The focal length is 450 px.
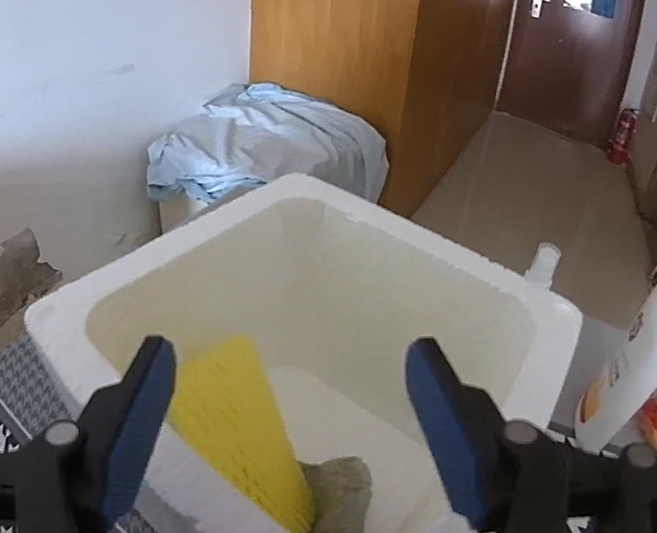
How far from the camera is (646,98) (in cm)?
256.9

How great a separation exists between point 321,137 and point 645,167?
240.2cm

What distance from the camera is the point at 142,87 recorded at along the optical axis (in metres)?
1.101

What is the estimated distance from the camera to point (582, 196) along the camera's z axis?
7.810 ft

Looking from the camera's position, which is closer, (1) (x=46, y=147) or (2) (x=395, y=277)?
(2) (x=395, y=277)

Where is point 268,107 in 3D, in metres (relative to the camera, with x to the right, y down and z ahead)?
(-0.189, -0.510, 1.370)

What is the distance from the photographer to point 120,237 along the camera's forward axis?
1.264 meters

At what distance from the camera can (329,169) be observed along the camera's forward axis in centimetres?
119.3

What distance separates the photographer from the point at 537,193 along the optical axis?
2.312 m

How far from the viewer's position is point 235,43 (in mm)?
1350

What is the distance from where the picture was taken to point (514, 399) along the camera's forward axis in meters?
0.148

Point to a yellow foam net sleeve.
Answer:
(238, 426)

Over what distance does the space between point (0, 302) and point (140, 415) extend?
3.893 ft

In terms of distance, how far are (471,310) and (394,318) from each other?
0.154 feet

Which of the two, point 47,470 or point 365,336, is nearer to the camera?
point 47,470

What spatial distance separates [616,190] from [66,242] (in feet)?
9.986

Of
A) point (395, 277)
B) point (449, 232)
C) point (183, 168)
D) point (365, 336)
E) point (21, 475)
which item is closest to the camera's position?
point (21, 475)

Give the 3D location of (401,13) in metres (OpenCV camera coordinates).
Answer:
(0.224, -0.716, 1.125)
